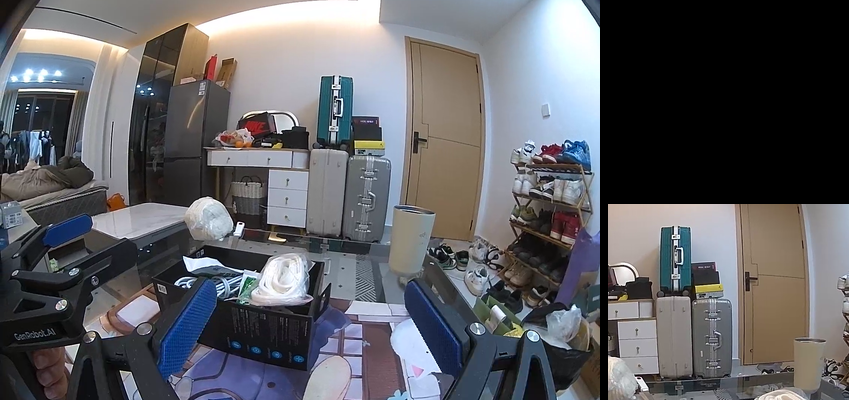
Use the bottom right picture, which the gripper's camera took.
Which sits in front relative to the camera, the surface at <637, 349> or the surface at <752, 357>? the surface at <637, 349>
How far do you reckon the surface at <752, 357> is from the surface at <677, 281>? 1.21 m
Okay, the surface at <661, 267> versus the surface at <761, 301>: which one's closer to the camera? the surface at <661, 267>
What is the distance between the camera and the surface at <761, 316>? 2.41 m
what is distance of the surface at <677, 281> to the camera 1.80 m
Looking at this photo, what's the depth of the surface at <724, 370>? 1.80 m
